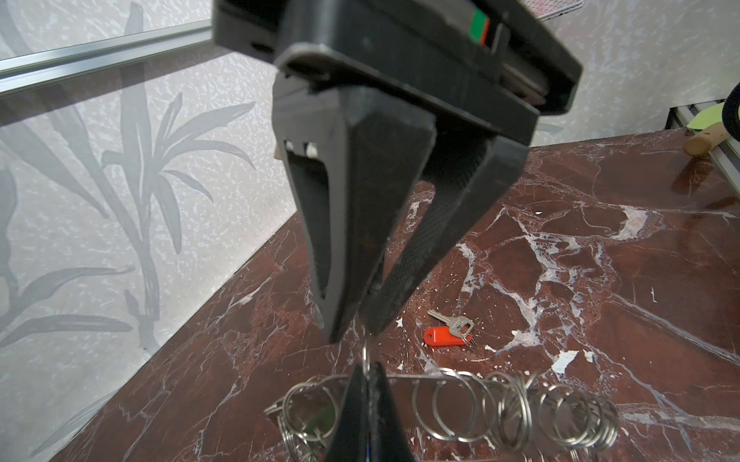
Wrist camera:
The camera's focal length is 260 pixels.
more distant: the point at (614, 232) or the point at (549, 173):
point at (549, 173)
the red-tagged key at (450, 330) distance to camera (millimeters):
277
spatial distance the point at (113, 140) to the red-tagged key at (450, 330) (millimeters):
581
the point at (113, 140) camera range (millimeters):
428
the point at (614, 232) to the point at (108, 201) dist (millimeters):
720
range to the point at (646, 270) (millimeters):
256
